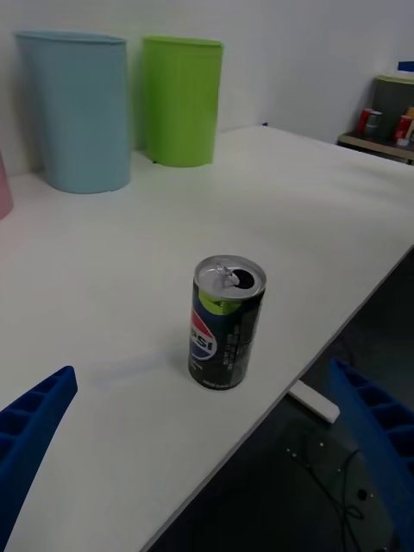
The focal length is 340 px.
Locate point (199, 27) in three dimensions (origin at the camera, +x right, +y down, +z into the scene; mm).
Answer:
(-14, -562, 752)

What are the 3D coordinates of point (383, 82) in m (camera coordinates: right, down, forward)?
(0.790, -0.871, 1.494)

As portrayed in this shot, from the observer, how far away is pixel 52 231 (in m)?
0.477

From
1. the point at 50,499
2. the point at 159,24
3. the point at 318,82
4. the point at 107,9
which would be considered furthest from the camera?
the point at 318,82

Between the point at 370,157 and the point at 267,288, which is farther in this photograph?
the point at 370,157

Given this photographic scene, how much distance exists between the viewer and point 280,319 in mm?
359

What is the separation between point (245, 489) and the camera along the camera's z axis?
0.848m

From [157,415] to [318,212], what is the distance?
45.1 cm

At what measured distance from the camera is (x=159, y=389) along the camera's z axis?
0.923ft

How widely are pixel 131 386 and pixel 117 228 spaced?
0.911 feet

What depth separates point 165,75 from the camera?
0.622m

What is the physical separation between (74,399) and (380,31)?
1.700 metres

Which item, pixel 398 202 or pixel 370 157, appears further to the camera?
pixel 370 157

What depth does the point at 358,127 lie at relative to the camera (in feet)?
5.242

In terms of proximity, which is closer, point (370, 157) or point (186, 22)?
point (186, 22)

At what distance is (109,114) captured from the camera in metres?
0.531

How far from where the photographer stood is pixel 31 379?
0.924 ft

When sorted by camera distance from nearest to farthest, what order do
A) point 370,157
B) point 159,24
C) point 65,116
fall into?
point 65,116 → point 159,24 → point 370,157

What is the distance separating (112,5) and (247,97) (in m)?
0.472

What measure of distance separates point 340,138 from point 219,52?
1.102 metres

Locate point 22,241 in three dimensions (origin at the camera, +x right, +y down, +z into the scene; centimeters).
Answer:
(-24.6, -5.0, 45.4)

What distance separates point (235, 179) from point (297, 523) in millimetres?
798

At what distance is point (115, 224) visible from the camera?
19.87 inches
